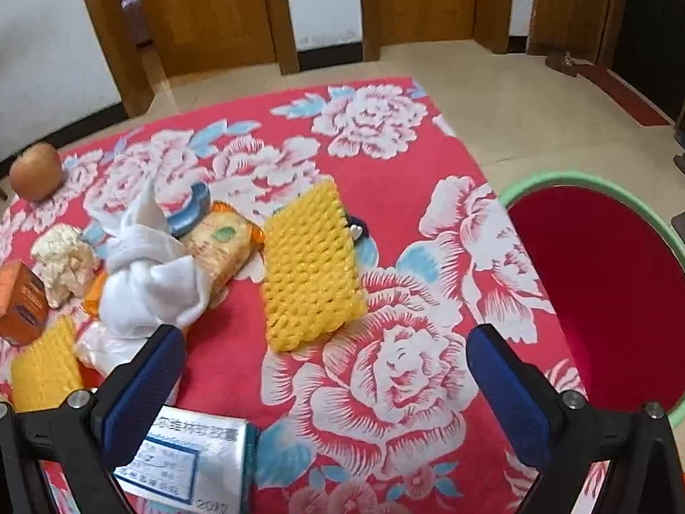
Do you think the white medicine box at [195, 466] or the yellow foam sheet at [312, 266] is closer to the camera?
The white medicine box is in front.
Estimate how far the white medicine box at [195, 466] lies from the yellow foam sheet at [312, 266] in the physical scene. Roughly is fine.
About 0.12 m.
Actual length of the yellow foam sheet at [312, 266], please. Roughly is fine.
Roughly 0.09 m at its longest.
